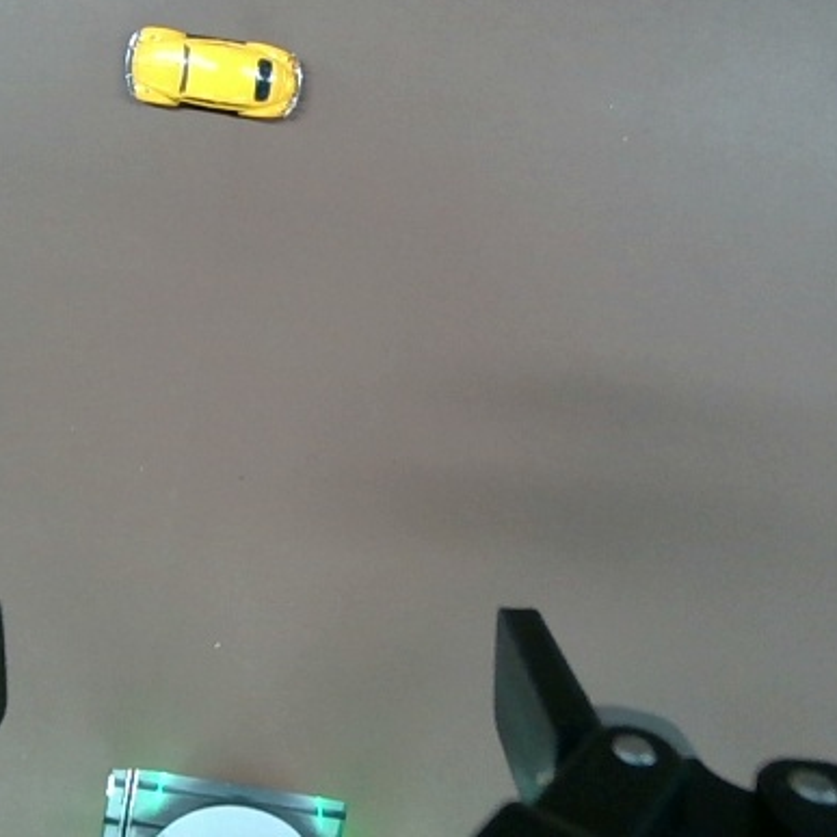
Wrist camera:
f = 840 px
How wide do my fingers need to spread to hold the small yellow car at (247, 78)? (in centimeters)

about 4 centimeters

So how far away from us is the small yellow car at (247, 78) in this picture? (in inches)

about 21 inches

